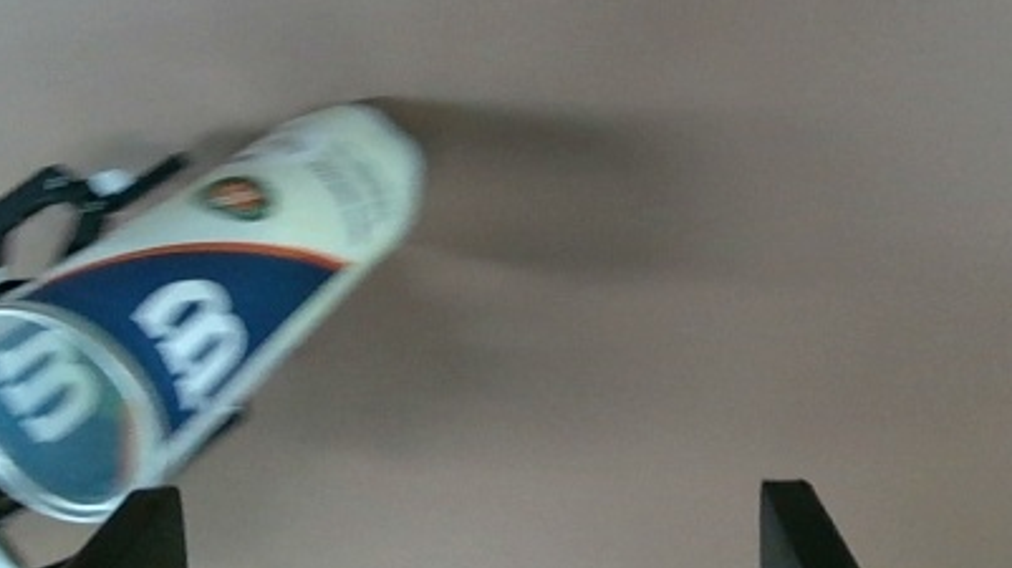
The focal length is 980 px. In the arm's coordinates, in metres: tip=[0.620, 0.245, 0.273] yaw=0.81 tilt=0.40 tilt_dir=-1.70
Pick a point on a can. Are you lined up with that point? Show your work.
Can: at (54, 417)
Spot straight below the gripper: (716, 75)
Gap right in the picture ≈ -0.202 m
Gap up in the picture ≈ -0.094 m
Picture right, in the arm's axes = (cos(yaw), sin(yaw)) = (cos(0.81), sin(0.81)) = (0.689, 0.724)
Picture up, in the arm's axes = (-sin(yaw), cos(yaw)) = (-0.724, 0.689)
Move = gap right · picture right + gap up · picture up = -0.202 · (0.689, 0.724) + (-0.094) · (-0.724, 0.689) = (-0.071, -0.211) m
Target = tip + move = (0.620, 0.245) + (-0.071, -0.211) = (0.549, 0.034) m
Length of the move = √((-0.071)² + (-0.211)²) = 0.223 m
Lined up (within 0.02 m)? 0.223 ≥ 0.02, so no
